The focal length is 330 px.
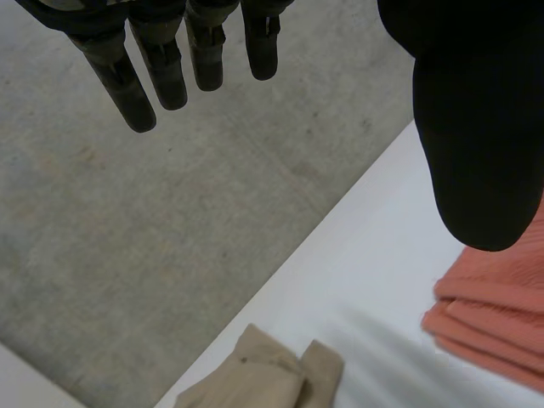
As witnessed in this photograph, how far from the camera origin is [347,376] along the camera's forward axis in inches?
11.94

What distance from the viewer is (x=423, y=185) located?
0.474 m

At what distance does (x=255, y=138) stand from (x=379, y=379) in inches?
20.05

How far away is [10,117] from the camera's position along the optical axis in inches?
22.41

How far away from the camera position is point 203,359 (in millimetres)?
616

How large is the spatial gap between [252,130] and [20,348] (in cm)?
57.1

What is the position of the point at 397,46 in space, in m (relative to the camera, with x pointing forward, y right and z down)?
(0.772, 0.290, -0.375)

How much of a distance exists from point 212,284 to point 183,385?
18.5cm

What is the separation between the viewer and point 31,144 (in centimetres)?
57.7

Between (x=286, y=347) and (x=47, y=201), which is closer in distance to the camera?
(x=286, y=347)

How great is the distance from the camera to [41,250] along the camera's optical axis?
579 millimetres

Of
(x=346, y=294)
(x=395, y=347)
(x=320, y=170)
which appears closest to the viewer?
(x=395, y=347)

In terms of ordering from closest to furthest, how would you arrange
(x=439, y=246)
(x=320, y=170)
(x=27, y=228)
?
(x=439, y=246) → (x=27, y=228) → (x=320, y=170)

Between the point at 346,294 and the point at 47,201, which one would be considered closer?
the point at 346,294

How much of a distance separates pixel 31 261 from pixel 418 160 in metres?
0.688

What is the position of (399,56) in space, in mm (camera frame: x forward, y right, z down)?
(772, 294, -350)

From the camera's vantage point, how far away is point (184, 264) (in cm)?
64.2

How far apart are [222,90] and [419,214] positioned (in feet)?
1.462

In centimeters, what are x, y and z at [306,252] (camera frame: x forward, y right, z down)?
(63.6, 6.4, 8.6)

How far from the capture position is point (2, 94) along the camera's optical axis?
1.859 feet

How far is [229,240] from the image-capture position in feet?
2.183

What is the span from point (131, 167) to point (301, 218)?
1.143 feet

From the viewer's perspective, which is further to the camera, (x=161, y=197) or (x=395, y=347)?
(x=161, y=197)
